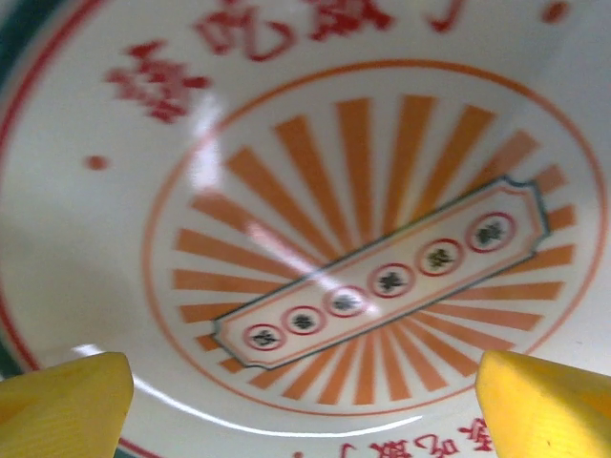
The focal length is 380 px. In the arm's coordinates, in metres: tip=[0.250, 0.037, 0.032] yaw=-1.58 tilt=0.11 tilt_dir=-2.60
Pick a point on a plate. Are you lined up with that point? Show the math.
Plate: pixel (298, 204)
Where the gripper would land: (300, 332)
Error right in the image ≈ 0.001 m
Error up in the image ≈ 0.041 m
Image right, in the arm's axes = (cos(yaw), sin(yaw)) = (cos(-1.58), sin(-1.58)) = (-0.009, -1.000)
Image up, in the arm's axes = (-sin(yaw), cos(yaw)) = (1.000, -0.009)
Move = error right × image right + error up × image up = 0.001 × (-0.009, -1.000) + 0.041 × (1.000, -0.009) = (0.041, -0.001) m
Target = tip + move = (0.250, 0.037) + (0.041, -0.001) = (0.291, 0.036) m
Length of the move = √(0.041² + (-0.001)²) = 0.041 m
Lined up (within 0.02 m)? 0.041 ≥ 0.02, so no
